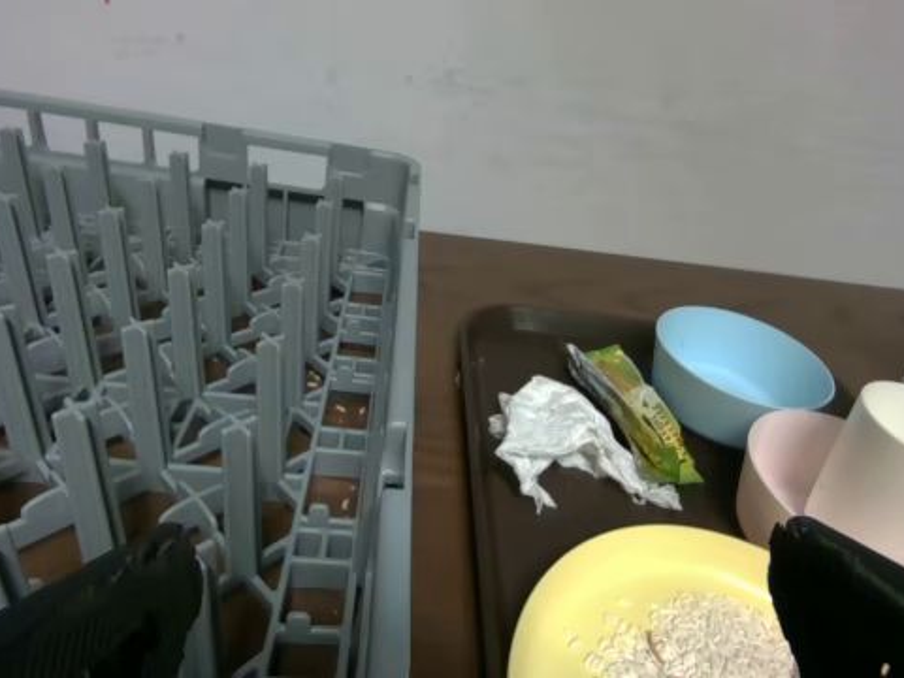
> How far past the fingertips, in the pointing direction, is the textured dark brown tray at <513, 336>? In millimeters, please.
350mm
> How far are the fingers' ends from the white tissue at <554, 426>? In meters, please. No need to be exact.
0.25m
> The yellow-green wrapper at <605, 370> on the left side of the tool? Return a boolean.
false
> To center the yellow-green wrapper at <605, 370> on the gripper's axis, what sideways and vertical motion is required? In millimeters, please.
89mm right, 134mm down
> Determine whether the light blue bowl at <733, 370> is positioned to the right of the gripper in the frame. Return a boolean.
true
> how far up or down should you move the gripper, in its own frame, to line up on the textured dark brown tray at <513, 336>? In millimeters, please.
130mm down
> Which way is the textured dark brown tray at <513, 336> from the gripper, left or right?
right
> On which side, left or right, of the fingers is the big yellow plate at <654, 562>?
right
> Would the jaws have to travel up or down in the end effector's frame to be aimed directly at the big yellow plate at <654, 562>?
down
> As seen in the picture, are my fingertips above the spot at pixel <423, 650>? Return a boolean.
true
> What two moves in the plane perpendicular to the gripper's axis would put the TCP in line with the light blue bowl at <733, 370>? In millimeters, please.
193mm right, 151mm down
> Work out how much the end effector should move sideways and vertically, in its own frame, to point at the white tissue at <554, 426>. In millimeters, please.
43mm right, 122mm down
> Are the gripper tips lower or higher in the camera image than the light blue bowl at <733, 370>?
lower
